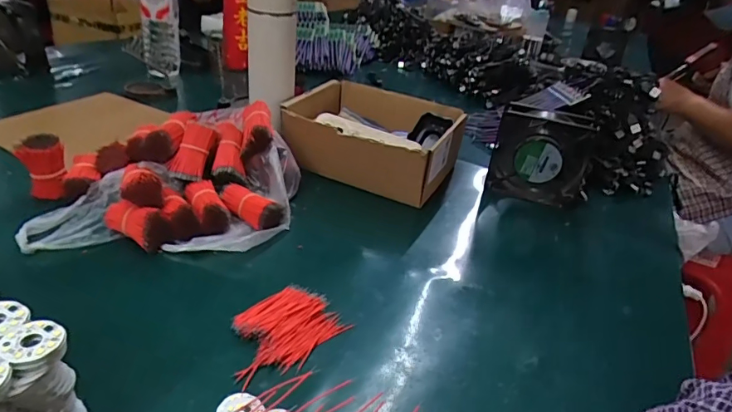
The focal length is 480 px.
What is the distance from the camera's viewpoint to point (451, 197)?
0.65m

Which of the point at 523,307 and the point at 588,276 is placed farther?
the point at 588,276

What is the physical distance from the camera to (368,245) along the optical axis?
52.7 centimetres

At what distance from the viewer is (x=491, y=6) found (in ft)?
5.58

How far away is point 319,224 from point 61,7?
82.80 inches

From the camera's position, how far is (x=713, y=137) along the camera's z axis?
1012mm

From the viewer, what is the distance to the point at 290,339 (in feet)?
1.31

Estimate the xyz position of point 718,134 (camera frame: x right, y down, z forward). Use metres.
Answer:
(0.743, -0.151, 1.006)

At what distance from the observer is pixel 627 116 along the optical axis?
704mm

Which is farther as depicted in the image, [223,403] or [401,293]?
[401,293]

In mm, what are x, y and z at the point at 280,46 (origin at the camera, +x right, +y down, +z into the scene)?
(-113, -211, 630)

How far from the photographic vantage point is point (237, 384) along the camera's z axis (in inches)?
14.17

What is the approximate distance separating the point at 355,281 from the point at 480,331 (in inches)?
5.10

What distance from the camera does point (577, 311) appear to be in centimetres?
46.9

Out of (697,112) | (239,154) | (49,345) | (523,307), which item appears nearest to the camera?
(49,345)

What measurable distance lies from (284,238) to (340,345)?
0.16 meters

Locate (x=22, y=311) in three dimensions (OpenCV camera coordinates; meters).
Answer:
(-0.206, 0.064, 0.286)

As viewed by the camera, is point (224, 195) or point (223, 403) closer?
point (223, 403)

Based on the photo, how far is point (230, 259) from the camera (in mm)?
497

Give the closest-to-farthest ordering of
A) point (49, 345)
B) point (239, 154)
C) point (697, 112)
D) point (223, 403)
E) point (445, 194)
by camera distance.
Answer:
point (49, 345) → point (223, 403) → point (239, 154) → point (445, 194) → point (697, 112)

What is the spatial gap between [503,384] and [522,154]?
0.33m

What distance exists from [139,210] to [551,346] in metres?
0.41

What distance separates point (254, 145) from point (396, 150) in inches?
6.72
